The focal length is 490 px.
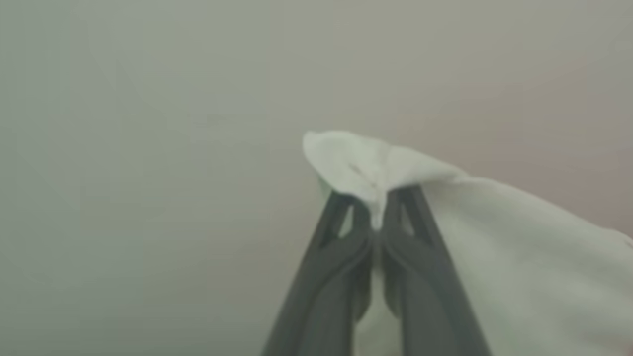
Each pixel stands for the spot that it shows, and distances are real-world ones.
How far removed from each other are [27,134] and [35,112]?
17 mm

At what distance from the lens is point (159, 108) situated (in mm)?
388

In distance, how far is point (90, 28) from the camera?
37.5 cm

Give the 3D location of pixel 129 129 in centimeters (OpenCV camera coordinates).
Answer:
(-13.9, -3.8, 38.6)

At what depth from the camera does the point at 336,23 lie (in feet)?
1.19

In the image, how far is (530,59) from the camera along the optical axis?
1.133 feet

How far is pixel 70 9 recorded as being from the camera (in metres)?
0.37

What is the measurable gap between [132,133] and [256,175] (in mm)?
96

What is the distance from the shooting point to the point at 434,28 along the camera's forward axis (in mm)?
357

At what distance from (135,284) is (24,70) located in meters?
0.18

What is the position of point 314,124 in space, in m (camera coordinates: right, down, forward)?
(-0.002, -0.044, 0.391)

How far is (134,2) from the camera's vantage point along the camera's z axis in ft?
1.21

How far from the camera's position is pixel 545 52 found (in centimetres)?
34.4

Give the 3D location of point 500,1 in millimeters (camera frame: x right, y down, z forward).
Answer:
(141, -137, 351)

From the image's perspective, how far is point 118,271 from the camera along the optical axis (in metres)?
0.40

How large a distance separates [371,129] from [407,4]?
101 millimetres
